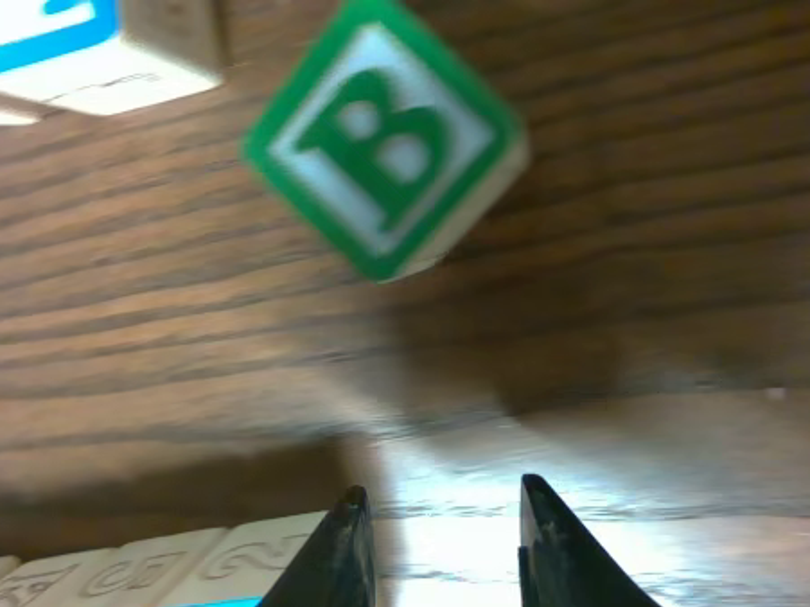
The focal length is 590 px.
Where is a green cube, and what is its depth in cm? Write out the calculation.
Position in the image: (385, 144)
Edge pixels: (310, 221), (459, 61)
Apparent span = √((459 − 310)² + (221 − 61)²) = 219 px
Real span ≈ 3.0 cm
Distance = focal length × real span / apparent span = 590 × 3.0 / 219 = 8.1 cm
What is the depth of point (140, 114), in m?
0.119
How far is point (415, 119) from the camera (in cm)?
7.8
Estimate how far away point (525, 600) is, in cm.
9.1
